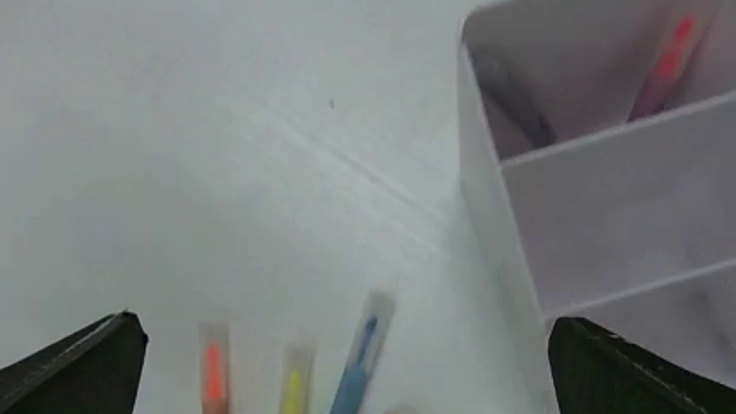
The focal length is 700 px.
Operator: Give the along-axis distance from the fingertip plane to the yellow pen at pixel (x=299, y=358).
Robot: Around 9.6cm.
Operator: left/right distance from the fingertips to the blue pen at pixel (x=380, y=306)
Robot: Right by 1.8cm.
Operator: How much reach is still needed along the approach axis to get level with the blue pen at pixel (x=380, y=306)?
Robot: Around 11.7cm.
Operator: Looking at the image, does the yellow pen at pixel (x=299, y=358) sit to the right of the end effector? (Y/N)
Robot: N.
